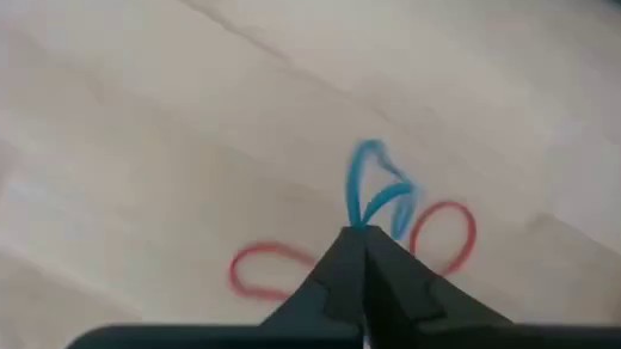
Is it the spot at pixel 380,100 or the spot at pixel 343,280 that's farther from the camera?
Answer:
The spot at pixel 380,100.
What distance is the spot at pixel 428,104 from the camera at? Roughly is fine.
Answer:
About 179 mm.
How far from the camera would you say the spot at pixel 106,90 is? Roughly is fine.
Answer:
About 168 mm.
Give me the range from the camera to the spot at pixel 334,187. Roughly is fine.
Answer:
About 180 mm.
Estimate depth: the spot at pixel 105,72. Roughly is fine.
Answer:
About 168 mm.
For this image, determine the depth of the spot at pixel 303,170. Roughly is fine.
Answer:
About 178 mm.
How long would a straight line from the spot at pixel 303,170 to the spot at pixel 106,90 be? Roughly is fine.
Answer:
About 92 mm.
